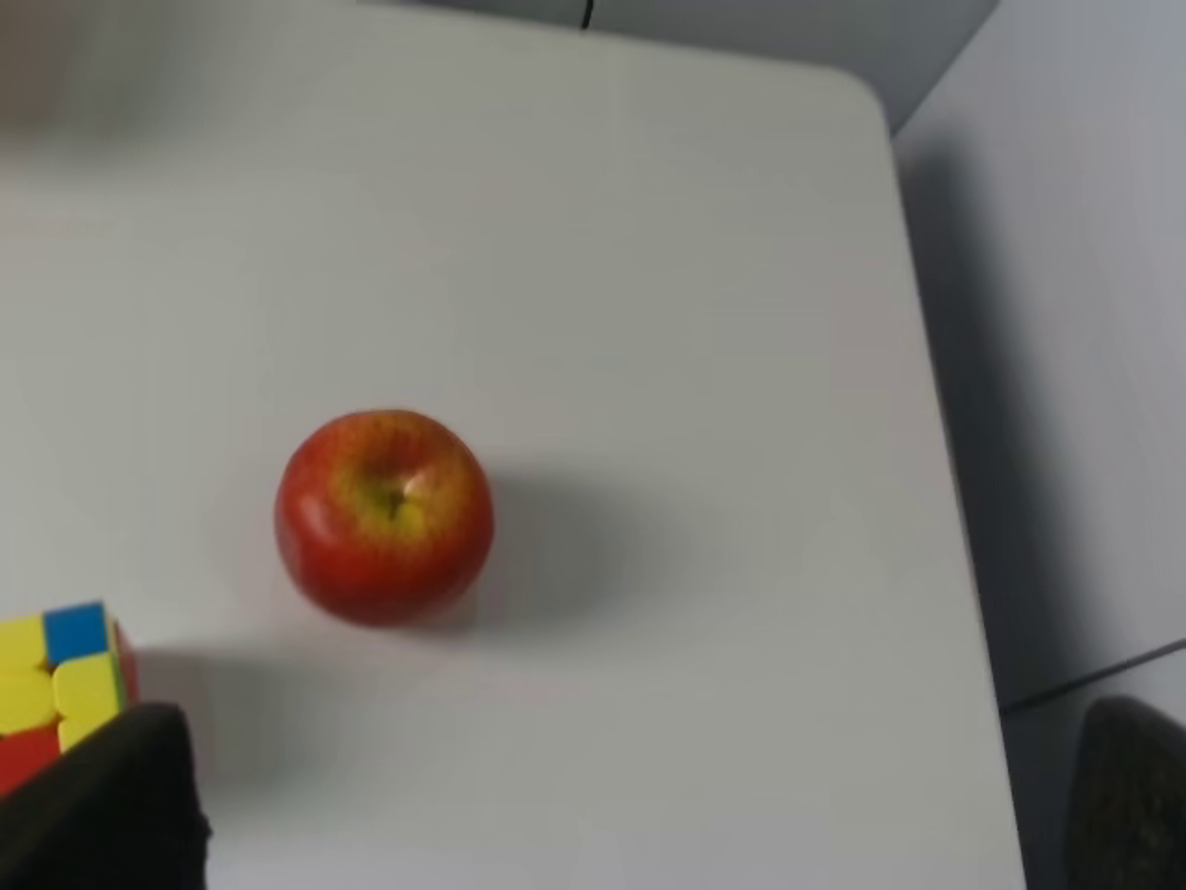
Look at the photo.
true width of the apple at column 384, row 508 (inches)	3.0
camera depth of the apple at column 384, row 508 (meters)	0.403
